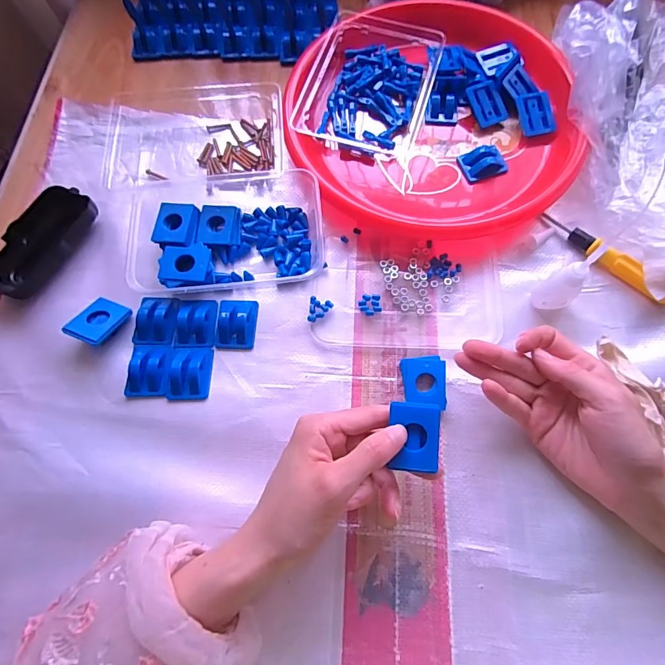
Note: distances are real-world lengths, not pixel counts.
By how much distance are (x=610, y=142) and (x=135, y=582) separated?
50.5 centimetres

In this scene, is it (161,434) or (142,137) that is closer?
(161,434)

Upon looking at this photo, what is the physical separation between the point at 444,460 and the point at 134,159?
0.429 m

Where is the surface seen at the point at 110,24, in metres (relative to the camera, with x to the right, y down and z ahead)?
(-0.272, -0.384, 0.515)

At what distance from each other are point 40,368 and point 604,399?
44.9 cm

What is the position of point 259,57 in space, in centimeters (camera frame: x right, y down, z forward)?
(-8.4, -32.8, 48.0)

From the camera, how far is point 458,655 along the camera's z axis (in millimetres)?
281

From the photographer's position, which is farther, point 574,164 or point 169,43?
point 169,43

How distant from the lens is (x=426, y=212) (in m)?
0.394

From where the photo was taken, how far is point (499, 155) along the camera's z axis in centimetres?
39.9

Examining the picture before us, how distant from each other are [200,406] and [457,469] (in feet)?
0.702

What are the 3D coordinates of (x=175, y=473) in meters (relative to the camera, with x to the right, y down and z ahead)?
(-0.118, 0.107, 0.333)

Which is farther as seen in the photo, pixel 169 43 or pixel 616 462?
pixel 169 43

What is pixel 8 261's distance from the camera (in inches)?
15.81

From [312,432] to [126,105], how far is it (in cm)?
42.1

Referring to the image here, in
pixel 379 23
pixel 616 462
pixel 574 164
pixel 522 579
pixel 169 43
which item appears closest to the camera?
pixel 616 462

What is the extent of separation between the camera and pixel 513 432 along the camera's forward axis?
32.3 centimetres

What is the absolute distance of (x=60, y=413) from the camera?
362 millimetres

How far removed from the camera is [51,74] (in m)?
0.495

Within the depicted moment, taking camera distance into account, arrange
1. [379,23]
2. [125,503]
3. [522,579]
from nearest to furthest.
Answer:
[522,579] → [125,503] → [379,23]

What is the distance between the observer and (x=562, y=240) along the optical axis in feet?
1.226

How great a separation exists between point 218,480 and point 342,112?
1.238ft

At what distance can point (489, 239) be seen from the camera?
37.0cm
